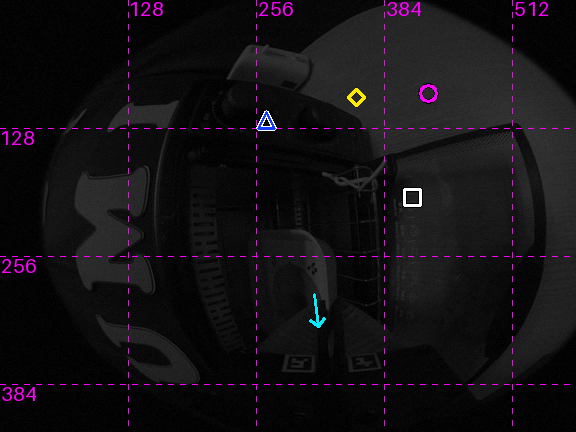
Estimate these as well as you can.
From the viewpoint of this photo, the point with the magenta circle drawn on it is 0.118 m away.
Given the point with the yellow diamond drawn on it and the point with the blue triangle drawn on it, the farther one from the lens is the point with the yellow diamond drawn on it.
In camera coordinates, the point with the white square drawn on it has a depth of 0.148 m.
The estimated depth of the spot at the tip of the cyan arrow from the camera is 0.100 m.
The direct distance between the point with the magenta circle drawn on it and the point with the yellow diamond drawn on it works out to 0.104 m.
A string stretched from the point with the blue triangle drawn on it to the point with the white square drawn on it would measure 0.139 m.
